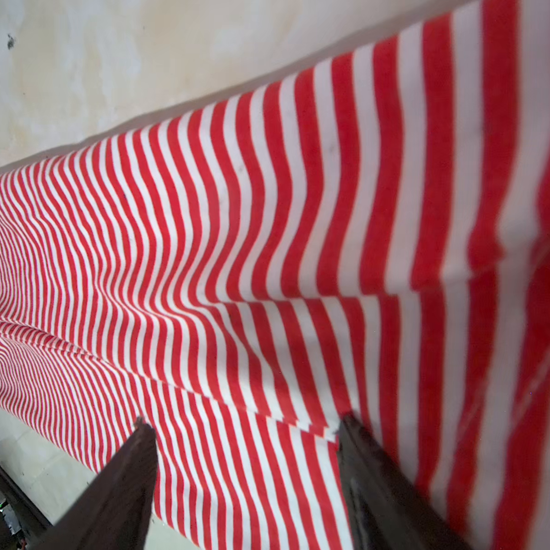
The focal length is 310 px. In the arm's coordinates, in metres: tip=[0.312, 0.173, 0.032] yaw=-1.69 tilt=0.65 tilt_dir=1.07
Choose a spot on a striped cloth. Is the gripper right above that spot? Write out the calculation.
Striped cloth: pixel (403, 239)
Where the gripper would land: (276, 413)
Gap right in the image ≈ 0.034 m
Gap up in the image ≈ 0.060 m
Image right, in the arm's axes = (cos(yaw), sin(yaw)) = (cos(-1.69), sin(-1.69)) = (-0.119, -0.993)
Image up, in the arm's axes = (-sin(yaw), cos(yaw)) = (0.993, -0.119)
Move = gap right × image right + gap up × image up = 0.034 × (-0.119, -0.993) + 0.060 × (0.993, -0.119) = (0.056, -0.041) m
Goal = tip + move = (0.312, 0.173) + (0.056, -0.041) = (0.368, 0.132) m
Distance to move = √(0.056² + (-0.041)²) = 0.069 m
Lined up (within 0.02 m)? 0.069 ≥ 0.02, so no
